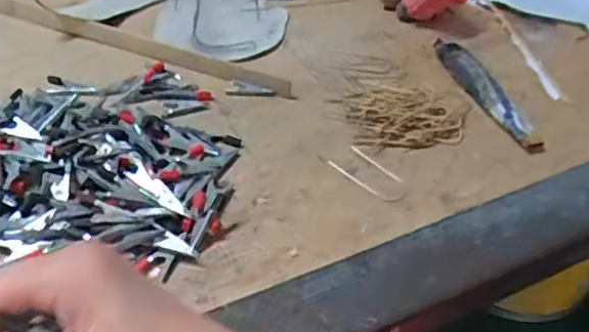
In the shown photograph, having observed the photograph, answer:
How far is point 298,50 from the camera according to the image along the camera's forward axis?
23.17 inches

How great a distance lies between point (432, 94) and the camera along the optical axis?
538mm

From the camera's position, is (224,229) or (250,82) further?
(250,82)

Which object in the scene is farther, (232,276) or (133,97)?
(133,97)

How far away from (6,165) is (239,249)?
0.588ft

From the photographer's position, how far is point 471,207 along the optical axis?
0.454m

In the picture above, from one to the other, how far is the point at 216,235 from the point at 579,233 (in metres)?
0.264

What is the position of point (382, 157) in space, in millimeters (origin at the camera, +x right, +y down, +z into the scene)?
(73, -7, 490)

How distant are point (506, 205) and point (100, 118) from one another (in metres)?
0.322

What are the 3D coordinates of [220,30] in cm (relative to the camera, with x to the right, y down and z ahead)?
(-7.4, -13.6, 58.8)

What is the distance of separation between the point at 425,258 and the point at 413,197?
0.057 m

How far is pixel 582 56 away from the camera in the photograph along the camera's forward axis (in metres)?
0.633

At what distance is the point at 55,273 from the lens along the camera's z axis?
21.0cm

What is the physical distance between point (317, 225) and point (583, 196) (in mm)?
214

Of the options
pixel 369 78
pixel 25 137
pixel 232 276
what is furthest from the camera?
pixel 369 78

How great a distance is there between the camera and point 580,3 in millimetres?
803

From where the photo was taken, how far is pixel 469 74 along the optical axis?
0.557m

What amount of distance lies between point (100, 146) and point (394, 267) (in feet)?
0.738

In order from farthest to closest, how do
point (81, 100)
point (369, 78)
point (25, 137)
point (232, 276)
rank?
point (369, 78) > point (81, 100) > point (25, 137) > point (232, 276)

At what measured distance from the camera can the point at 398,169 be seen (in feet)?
1.551

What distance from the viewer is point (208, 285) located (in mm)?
380

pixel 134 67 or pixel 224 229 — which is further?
pixel 134 67

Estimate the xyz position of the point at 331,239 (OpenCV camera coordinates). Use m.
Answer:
(0.026, 0.052, 0.416)
